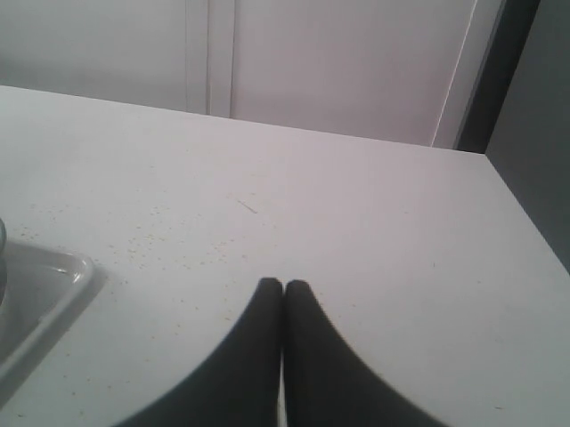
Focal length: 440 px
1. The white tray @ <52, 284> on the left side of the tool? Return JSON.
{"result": true}
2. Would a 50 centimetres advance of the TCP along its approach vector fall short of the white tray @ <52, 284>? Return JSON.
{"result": false}
